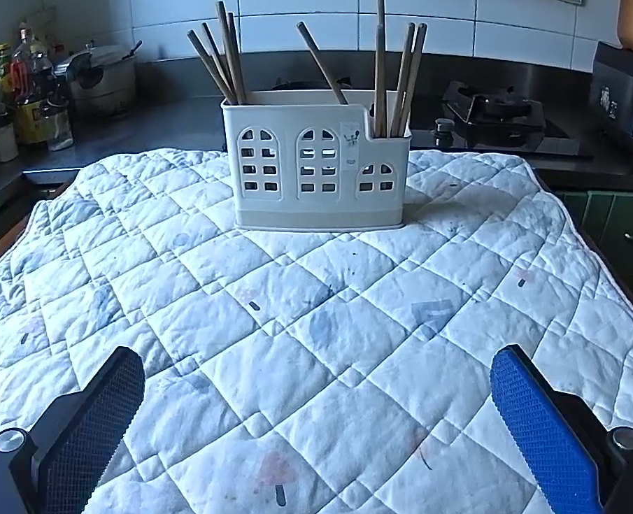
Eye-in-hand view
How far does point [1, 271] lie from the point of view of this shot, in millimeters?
Roughly 412 millimeters.

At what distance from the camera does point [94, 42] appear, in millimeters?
1071 millimeters.

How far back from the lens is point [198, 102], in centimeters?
It's 108.6 centimeters away.

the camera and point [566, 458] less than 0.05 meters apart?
No.

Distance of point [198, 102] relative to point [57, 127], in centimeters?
Around 40.0 centimeters.

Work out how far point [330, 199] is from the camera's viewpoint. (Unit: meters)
About 0.459 meters.

